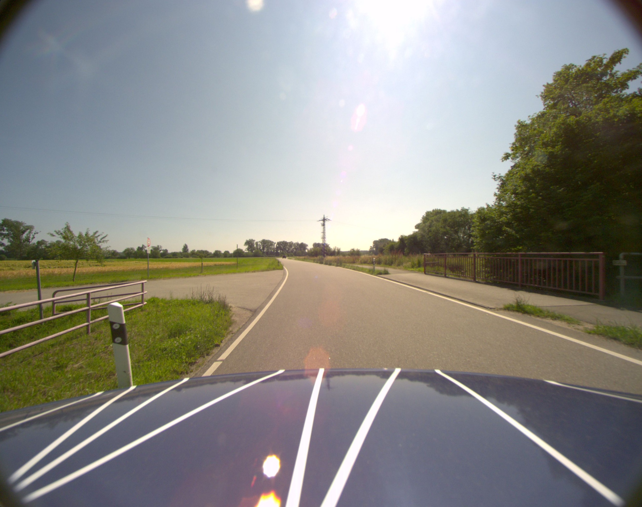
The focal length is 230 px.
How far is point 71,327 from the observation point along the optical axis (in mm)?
6210

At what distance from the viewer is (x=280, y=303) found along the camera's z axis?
25.5 feet

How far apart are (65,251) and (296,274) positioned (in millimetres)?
17116

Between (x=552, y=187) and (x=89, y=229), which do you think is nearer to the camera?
(x=552, y=187)

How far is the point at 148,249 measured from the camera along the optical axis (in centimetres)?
1589

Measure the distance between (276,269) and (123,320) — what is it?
711 inches

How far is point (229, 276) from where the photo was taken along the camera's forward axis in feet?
58.0

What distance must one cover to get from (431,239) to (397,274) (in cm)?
5318

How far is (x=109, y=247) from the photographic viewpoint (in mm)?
19182

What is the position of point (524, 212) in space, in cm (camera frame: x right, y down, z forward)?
(757, -161, 841)

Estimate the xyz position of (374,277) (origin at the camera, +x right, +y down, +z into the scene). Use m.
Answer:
(3.29, 1.34, 14.14)

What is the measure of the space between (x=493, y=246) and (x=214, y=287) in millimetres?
13968

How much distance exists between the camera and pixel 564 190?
788 centimetres

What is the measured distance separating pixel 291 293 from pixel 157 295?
611 centimetres

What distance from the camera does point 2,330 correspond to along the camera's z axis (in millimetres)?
6203

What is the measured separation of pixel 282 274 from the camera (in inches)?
764

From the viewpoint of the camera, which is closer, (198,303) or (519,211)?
(198,303)

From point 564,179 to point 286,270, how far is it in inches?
766

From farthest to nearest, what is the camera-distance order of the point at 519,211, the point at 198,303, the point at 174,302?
1. the point at 519,211
2. the point at 174,302
3. the point at 198,303

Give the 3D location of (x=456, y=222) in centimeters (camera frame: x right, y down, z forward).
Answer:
(3860, -952, 6501)

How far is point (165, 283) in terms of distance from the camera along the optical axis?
14.2 meters

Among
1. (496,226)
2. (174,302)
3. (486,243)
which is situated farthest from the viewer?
(486,243)

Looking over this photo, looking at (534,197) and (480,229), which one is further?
(480,229)
